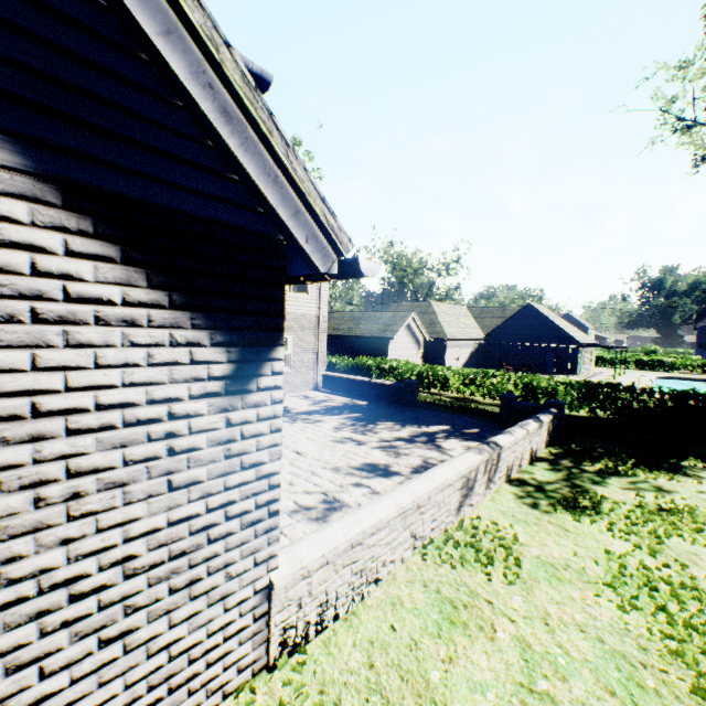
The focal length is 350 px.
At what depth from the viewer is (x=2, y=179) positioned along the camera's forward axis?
1623mm

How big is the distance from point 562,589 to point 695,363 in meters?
57.6

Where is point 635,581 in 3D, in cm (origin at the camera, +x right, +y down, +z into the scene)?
(342, 277, 427)

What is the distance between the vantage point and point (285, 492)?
6109mm

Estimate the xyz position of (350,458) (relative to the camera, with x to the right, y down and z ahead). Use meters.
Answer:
(-0.06, 2.35, 7.87)

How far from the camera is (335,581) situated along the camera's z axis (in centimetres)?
345

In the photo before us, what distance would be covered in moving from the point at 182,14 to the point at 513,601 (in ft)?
17.8

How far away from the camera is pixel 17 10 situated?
162 cm

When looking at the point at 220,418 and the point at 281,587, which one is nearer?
the point at 220,418

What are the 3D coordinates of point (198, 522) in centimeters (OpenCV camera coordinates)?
(-107, 116, 243)

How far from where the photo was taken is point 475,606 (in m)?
3.70

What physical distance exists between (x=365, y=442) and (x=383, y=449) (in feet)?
2.03

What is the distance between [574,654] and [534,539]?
6.32 ft

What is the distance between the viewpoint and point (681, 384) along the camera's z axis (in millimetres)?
40031

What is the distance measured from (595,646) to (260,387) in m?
3.88

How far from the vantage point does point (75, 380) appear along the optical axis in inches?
73.7

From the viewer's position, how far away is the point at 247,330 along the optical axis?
8.55 feet

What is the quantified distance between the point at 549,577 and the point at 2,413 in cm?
532

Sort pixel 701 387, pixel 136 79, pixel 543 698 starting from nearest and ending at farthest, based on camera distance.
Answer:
pixel 136 79, pixel 543 698, pixel 701 387

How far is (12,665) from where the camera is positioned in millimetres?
1764

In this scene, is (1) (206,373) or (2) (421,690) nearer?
(1) (206,373)

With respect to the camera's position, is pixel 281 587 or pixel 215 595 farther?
pixel 281 587

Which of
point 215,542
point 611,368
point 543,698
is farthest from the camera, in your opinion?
point 611,368
